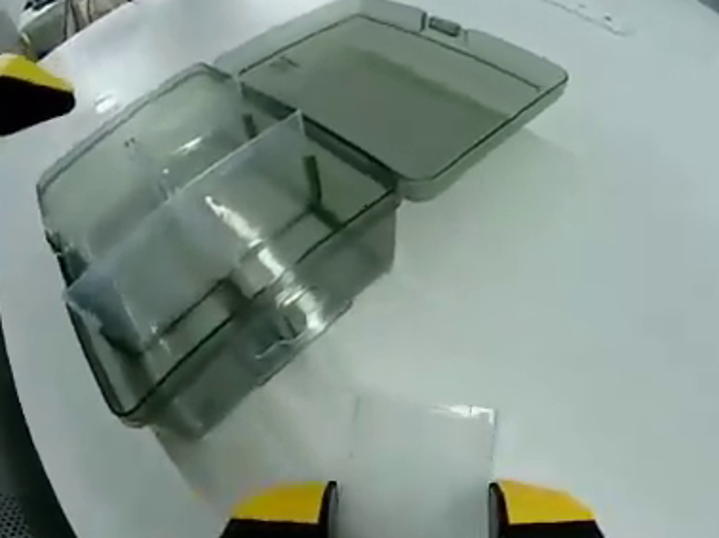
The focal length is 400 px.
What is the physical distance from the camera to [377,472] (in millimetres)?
124

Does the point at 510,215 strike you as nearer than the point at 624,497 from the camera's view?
No

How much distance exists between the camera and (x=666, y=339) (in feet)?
0.45

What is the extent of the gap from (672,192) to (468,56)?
14.4cm

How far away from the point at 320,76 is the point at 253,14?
0.826 feet

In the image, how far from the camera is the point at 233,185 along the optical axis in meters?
0.14

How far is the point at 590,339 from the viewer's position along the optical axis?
0.465ft

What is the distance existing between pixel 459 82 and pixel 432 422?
15.8 cm

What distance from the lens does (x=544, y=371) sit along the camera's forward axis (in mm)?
137

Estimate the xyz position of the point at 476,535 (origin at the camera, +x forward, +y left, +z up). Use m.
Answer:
(0.108, -0.038, -0.089)

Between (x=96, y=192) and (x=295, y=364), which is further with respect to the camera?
(x=96, y=192)

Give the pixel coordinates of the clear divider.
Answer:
(419, 434)

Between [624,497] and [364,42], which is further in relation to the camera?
[364,42]

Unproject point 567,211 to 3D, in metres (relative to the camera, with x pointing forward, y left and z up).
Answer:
(0.178, -0.101, 0.030)

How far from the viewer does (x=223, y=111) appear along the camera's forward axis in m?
0.18

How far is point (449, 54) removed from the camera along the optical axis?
19.8cm

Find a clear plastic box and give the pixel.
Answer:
(170, 327)

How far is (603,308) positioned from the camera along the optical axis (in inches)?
5.83

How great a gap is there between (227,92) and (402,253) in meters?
0.13
